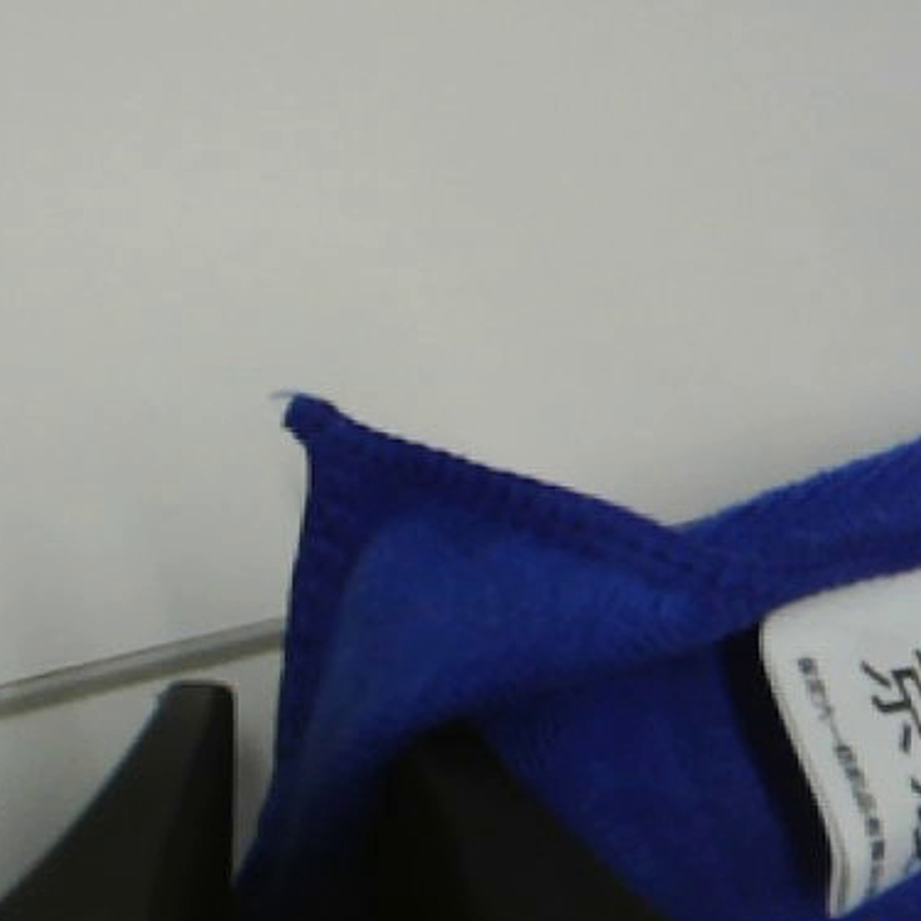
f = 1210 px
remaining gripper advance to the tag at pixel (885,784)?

0.009m

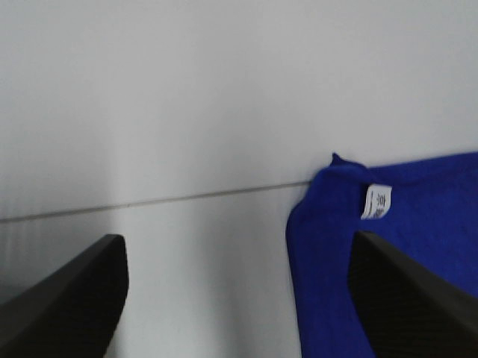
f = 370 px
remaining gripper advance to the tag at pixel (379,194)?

0.191m

